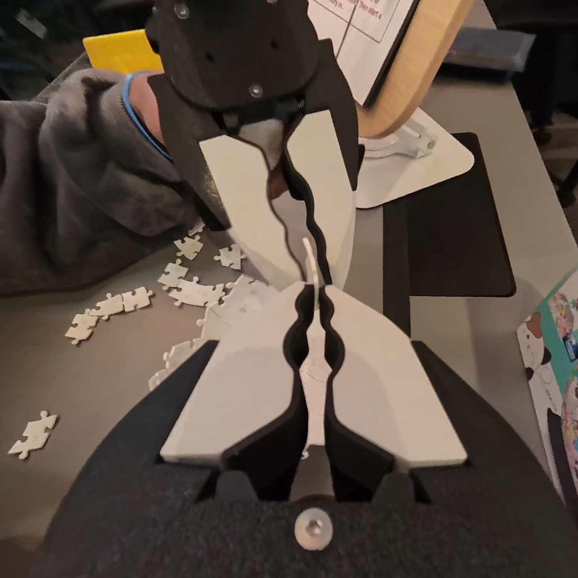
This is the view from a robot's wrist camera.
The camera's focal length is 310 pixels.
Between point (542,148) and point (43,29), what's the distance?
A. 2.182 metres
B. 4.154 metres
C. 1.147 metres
B

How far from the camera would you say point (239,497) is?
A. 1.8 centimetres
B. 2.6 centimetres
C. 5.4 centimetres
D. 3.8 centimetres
C

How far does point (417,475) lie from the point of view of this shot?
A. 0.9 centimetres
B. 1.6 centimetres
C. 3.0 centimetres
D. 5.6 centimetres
D

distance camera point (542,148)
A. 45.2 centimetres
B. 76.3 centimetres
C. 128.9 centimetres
C

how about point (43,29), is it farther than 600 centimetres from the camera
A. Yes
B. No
B

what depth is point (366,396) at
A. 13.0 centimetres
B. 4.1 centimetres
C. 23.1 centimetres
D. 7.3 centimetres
D

